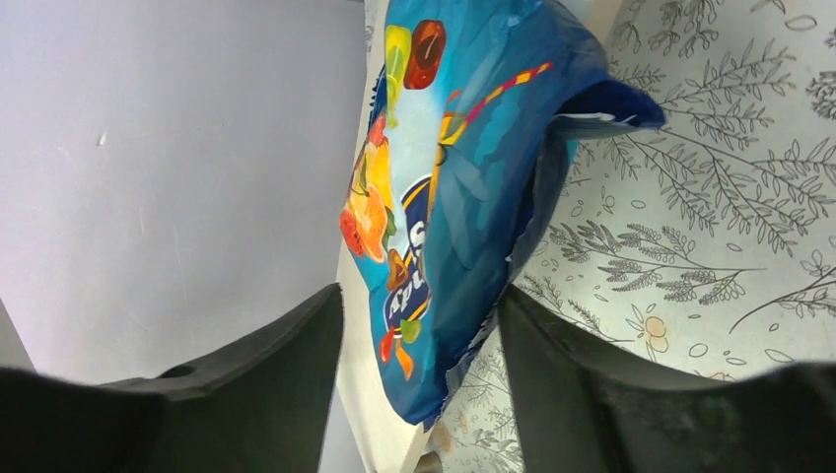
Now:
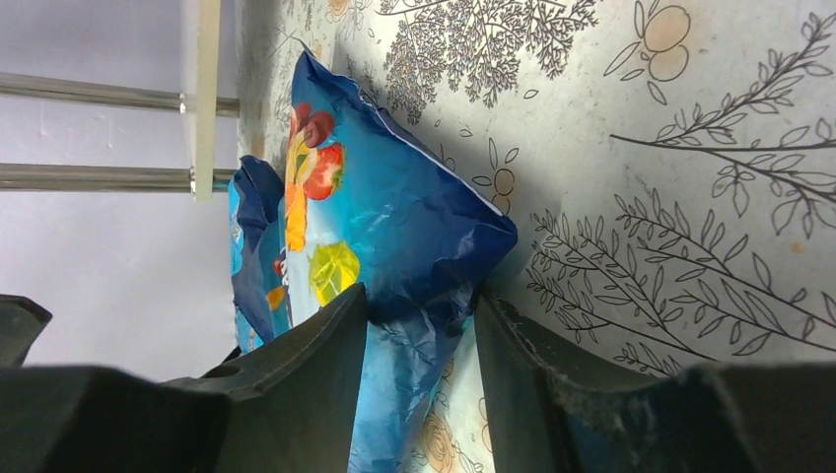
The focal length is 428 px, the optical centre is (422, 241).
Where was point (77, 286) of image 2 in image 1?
out of view
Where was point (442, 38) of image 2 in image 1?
out of view
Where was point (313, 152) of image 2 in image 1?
out of view
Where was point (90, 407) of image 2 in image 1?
on the gripper
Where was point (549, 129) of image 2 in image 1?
out of view
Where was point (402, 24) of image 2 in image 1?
out of view
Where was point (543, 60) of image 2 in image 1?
out of view
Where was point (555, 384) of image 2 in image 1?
on the gripper
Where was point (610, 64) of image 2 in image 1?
out of view
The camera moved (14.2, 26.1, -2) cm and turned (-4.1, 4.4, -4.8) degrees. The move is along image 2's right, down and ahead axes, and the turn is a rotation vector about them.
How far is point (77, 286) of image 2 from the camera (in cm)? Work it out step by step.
Same point in image 1: out of view, so can't triangulate
Depth ≈ 56.3 cm
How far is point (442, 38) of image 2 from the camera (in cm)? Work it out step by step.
Same point in image 1: out of view, so can't triangulate
Depth ≈ 16.6 cm
